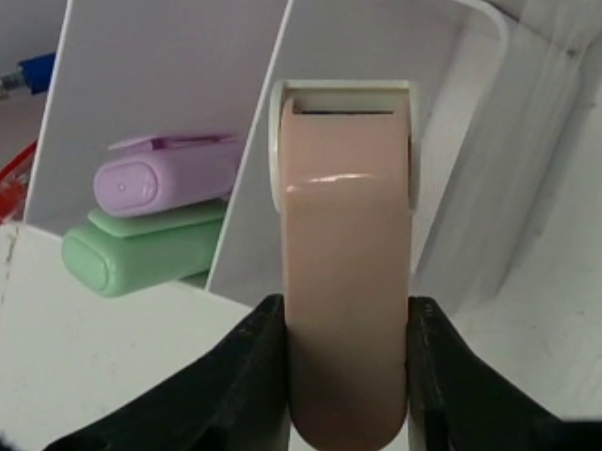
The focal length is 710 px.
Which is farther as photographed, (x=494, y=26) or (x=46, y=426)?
(x=46, y=426)

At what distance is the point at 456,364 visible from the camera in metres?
0.10

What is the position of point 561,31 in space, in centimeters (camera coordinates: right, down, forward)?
(7.0, -5.2, 18.3)

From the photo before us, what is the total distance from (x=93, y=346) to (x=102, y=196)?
216mm

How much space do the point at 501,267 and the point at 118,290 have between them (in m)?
0.12

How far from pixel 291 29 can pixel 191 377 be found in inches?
4.06

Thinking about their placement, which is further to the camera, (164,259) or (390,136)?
(164,259)

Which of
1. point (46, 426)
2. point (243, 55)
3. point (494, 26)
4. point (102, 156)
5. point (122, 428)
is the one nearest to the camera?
point (122, 428)

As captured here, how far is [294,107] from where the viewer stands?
0.13 metres

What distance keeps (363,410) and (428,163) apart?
137 mm

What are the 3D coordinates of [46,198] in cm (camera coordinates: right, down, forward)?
(-6.9, -0.7, 20.2)

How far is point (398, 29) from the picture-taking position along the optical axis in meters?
0.21

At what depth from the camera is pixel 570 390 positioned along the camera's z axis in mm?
224

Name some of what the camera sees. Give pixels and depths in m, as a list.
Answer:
- green marker [144, 243]: 0.178 m
- purple marker [169, 174]: 0.167 m
- peach-pink rounded case [347, 279]: 0.122 m

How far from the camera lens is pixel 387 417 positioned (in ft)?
0.42

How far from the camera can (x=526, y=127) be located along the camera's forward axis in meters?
0.19

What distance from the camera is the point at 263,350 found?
0.363ft

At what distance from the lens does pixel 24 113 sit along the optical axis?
225mm
